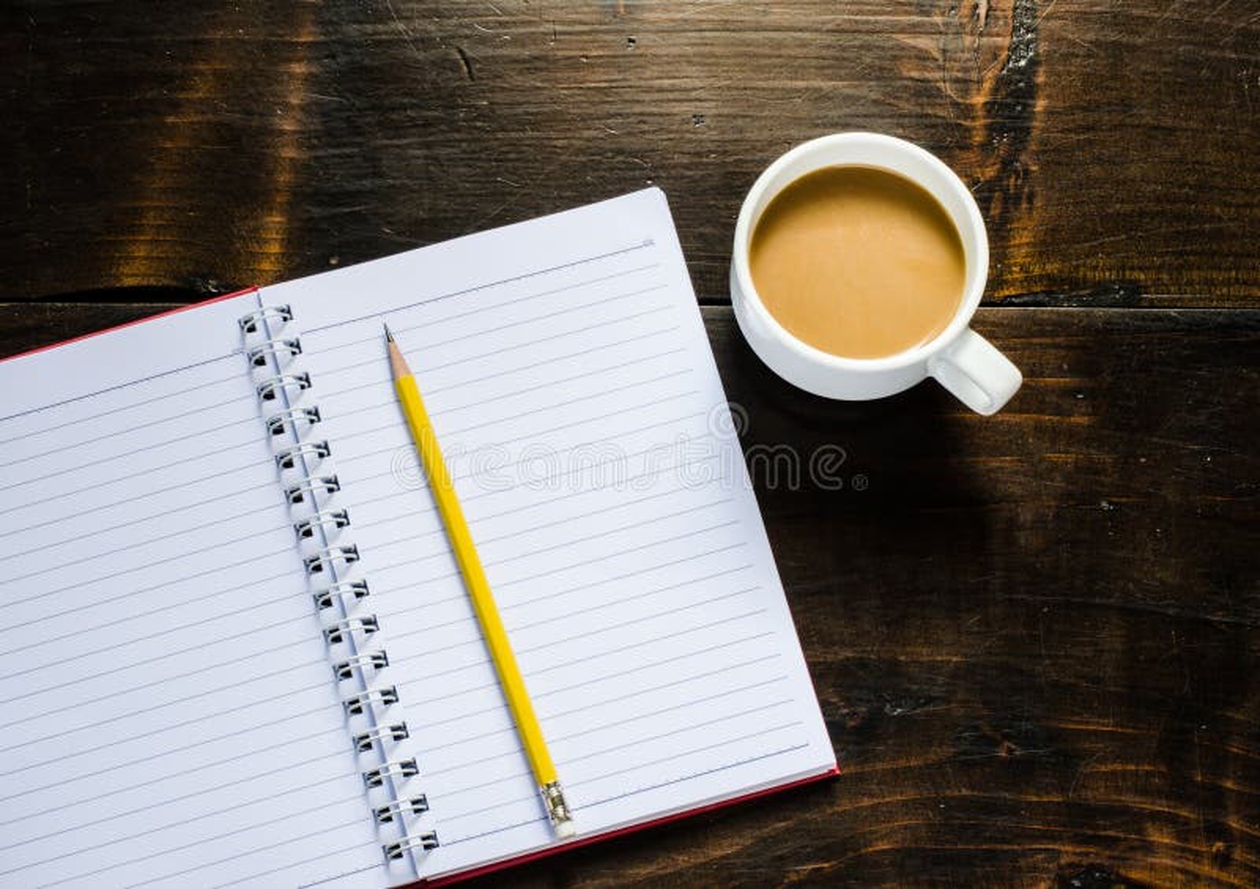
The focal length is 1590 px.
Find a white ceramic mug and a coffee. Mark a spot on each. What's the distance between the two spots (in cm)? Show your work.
White ceramic mug: pixel (914, 363), depth ≈ 51.5 cm
Coffee: pixel (859, 262), depth ≈ 53.8 cm
Offset across the image ≈ 3.8 cm
Depth offset = 53.8 - 51.5 = 2.3 cm
Distance = √(offset across the image² + depth offset²) = √(3.8² + 2.3²) = 4.4 cm
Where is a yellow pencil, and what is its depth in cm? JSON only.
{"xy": [479, 591], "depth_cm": 55.3}
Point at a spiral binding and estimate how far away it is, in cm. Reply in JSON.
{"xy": [337, 583], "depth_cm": 56.0}
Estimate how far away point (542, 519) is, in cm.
56.2
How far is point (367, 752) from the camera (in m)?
0.554
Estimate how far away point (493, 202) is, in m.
0.577
